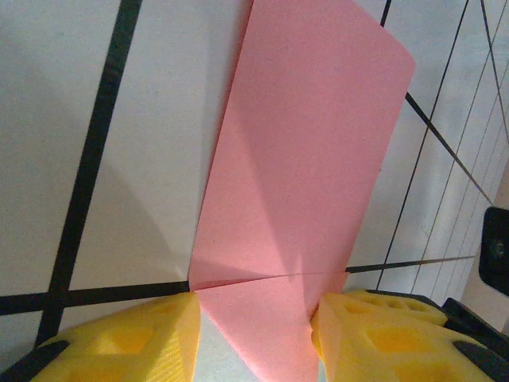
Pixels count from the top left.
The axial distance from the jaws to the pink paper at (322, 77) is 0.050m.
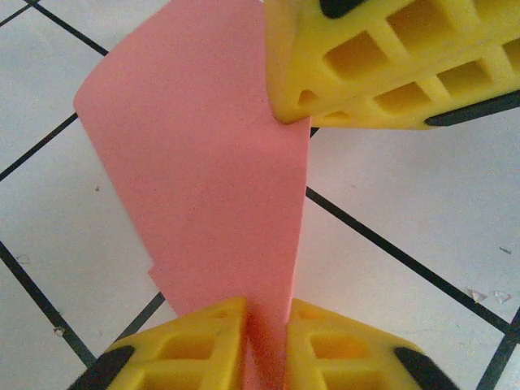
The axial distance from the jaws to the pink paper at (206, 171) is 0.054m.
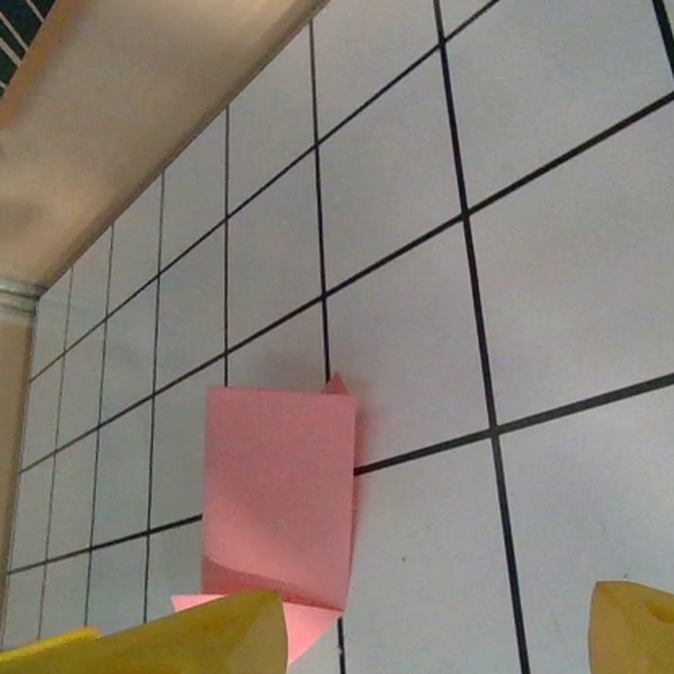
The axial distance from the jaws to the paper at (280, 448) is 0.202m.
